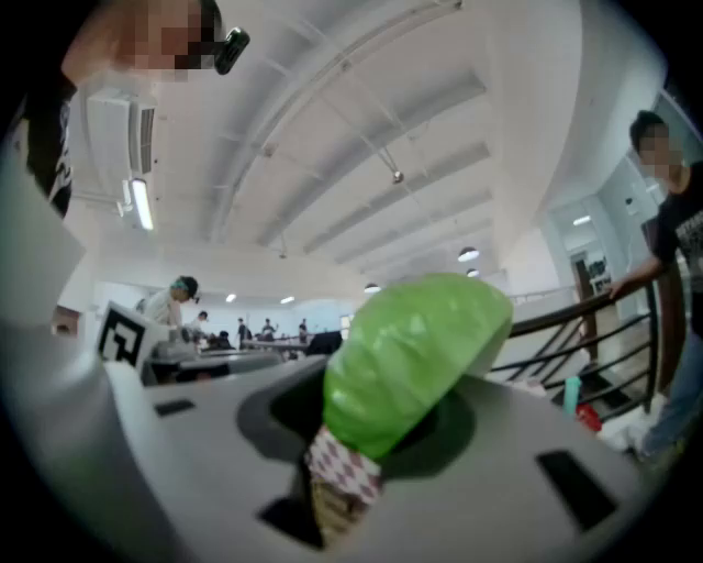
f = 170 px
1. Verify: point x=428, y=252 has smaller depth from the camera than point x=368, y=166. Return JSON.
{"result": false}
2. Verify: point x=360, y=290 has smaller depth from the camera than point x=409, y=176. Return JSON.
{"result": false}
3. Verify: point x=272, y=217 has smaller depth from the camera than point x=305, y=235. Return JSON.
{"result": true}
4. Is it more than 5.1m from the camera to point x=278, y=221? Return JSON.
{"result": false}
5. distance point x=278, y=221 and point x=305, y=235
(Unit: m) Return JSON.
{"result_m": 0.95}
